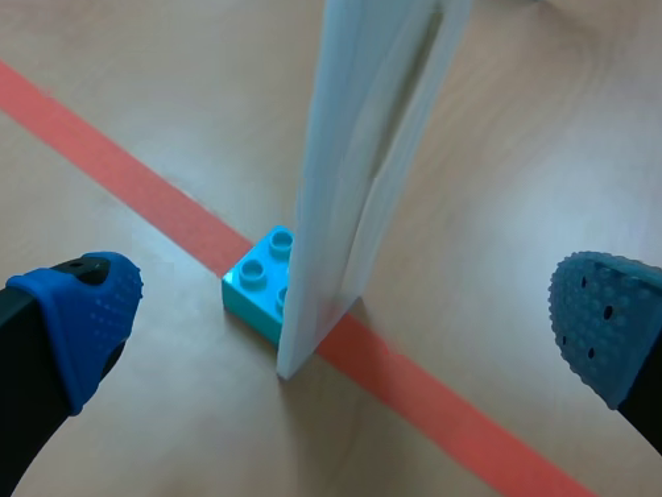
Range to point <58, 201> in centimeters? -> Point <58, 201> sits about 19.8 cm away.
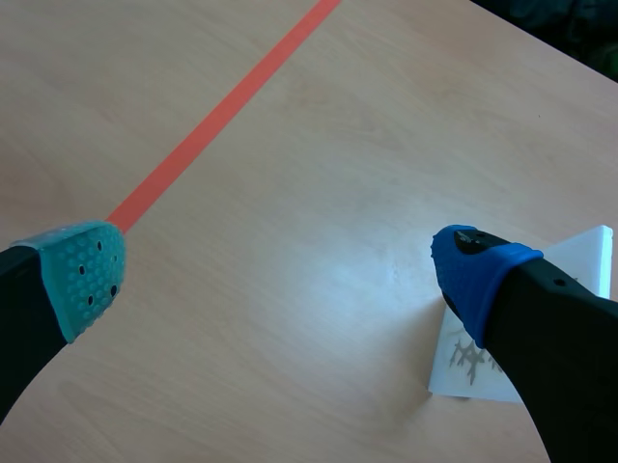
Range to point <109, 209> in centimeters? -> Point <109, 209> sits about 30.9 cm away.
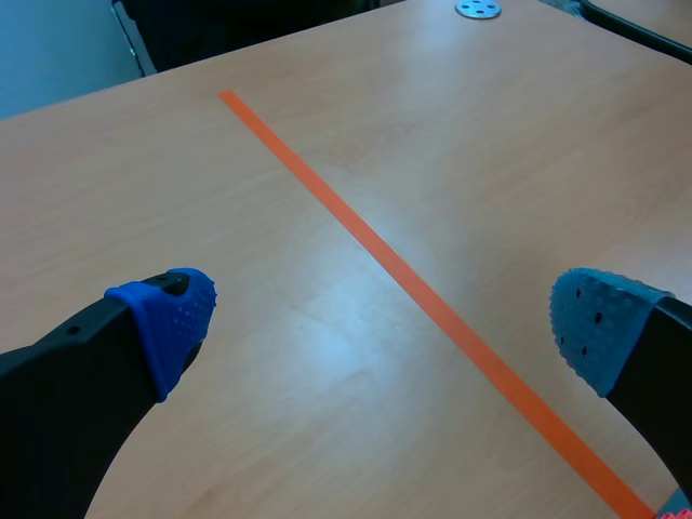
Range to point <105, 109> in centimeters? -> Point <105, 109> sits about 50.2 cm away.
